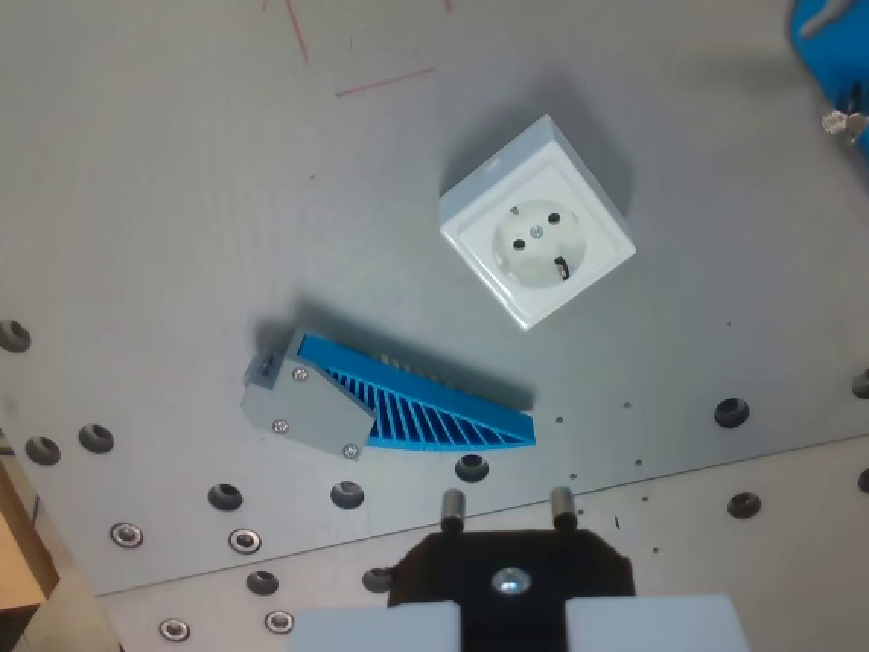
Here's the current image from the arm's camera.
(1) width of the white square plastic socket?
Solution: 6.3 cm
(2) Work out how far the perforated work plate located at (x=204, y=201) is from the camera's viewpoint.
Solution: 42.3 cm
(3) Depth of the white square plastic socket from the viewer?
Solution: 39.6 cm
